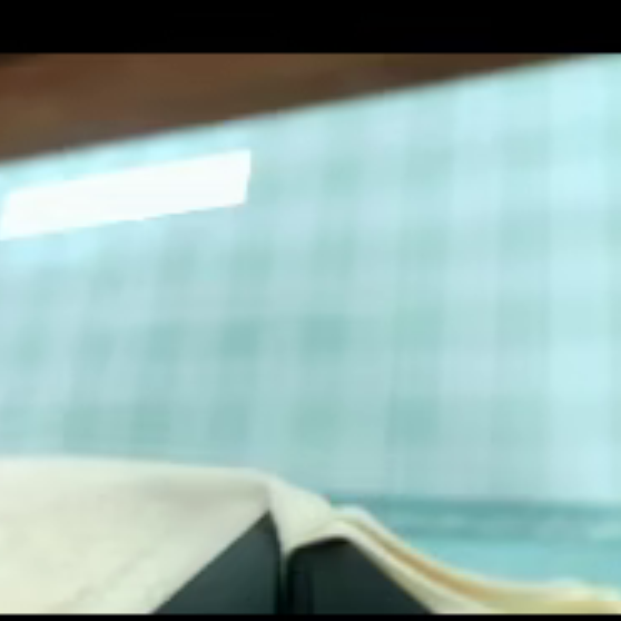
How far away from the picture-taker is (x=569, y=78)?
64.7cm

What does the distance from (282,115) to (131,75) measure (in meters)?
0.200

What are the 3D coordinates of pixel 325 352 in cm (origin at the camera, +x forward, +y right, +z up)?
(62.8, 1.2, -3.4)

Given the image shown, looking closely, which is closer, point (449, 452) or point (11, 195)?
point (449, 452)

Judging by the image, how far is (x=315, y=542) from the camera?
0.539ft

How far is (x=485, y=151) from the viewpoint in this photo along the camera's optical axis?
64.8cm

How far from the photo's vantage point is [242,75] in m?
0.773

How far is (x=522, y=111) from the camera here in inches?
25.61

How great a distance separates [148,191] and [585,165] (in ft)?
1.322

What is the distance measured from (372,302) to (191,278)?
17.8cm

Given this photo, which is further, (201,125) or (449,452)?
(201,125)

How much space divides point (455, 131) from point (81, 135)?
1.320ft

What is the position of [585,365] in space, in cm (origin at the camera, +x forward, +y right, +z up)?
(54.9, 19.5, -4.0)

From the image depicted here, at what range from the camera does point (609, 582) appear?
491 millimetres

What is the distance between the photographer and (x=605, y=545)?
49.9cm

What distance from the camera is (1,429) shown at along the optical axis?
726 millimetres

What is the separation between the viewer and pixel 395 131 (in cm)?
68.7

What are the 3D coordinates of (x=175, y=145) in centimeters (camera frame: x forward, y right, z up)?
(77.3, -13.5, 16.4)

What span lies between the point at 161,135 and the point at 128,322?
201mm

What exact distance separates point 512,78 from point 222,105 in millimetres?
276
